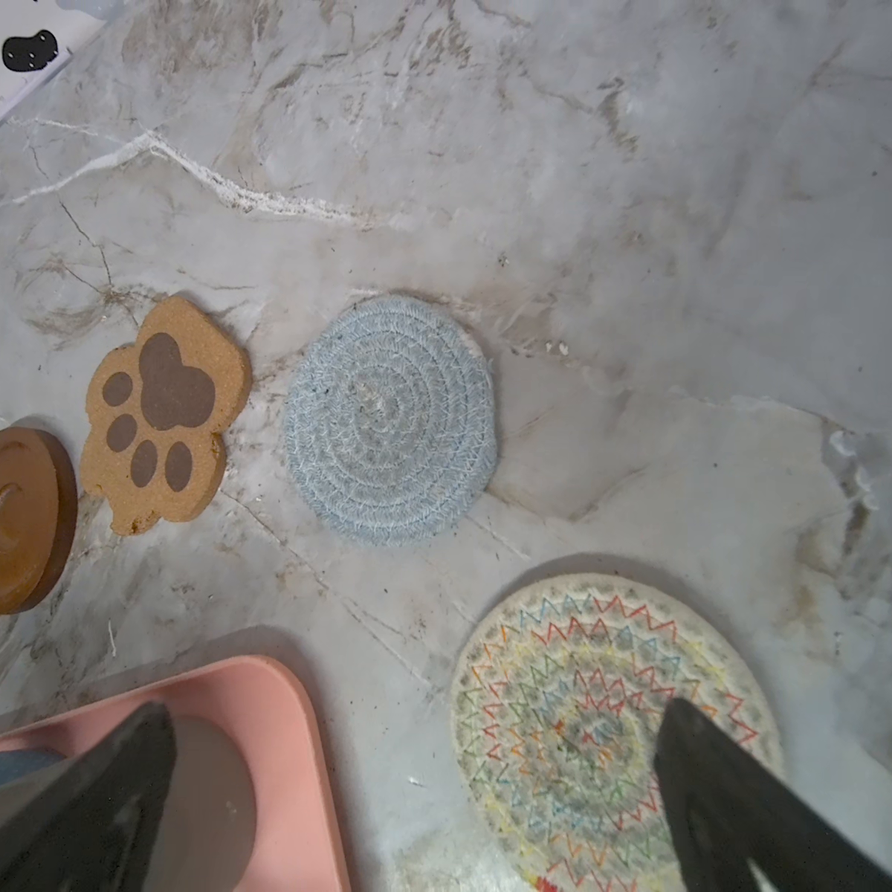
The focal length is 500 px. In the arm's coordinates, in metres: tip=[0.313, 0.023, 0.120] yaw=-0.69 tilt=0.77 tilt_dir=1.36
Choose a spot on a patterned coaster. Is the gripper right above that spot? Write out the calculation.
Patterned coaster: pixel (562, 679)
Where the gripper would land: (529, 643)
Gap right in the image ≈ 0.011 m
Gap up in the image ≈ -0.012 m
Image right, in the arm's axes = (cos(yaw), sin(yaw)) = (cos(-0.69), sin(-0.69)) = (0.771, -0.637)
Image up, in the arm's axes = (-sin(yaw), cos(yaw)) = (0.637, 0.771)
Move = gap right · image right + gap up · image up = 0.011 · (0.771, -0.637) + (-0.012) · (0.637, 0.771) = (0.001, -0.016) m
Target = tip + move = (0.313, 0.023) + (0.001, -0.016) = (0.314, 0.007) m
Length of the move = √(0.001² + (-0.016)²) = 0.016 m
Lined up (within 0.02 m)? 0.016 < 0.02, so yes
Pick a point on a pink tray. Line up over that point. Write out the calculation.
Pink tray: pixel (253, 688)
Where the gripper would land: (529, 643)
Gap right in the image ≈ -0.125 m
Gap up in the image ≈ -0.027 m
Image right, in the arm's axes = (cos(yaw), sin(yaw)) = (cos(-0.69), sin(-0.69)) = (0.771, -0.637)
Image up, in the arm's axes = (-sin(yaw), cos(yaw)) = (0.637, 0.771)
Move = gap right · image right + gap up · image up = -0.125 · (0.771, -0.637) + (-0.027) · (0.637, 0.771) = (-0.114, 0.059) m
Target = tip + move = (0.313, 0.023) + (-0.114, 0.059) = (0.199, 0.082) m
Length of the move = √((-0.114)² + 0.059²) = 0.128 m
Lined up to begin with (within 0.02 m)? 0.128 ≥ 0.02, so no
